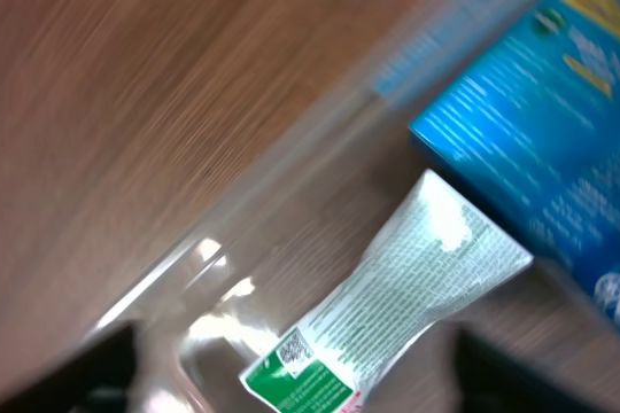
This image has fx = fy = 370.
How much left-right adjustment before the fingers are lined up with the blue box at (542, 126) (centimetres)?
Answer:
right by 8.8
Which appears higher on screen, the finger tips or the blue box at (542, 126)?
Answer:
the blue box at (542, 126)
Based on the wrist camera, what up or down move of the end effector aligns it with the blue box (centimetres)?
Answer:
up by 4.0
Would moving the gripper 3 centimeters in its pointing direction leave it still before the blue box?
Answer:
yes
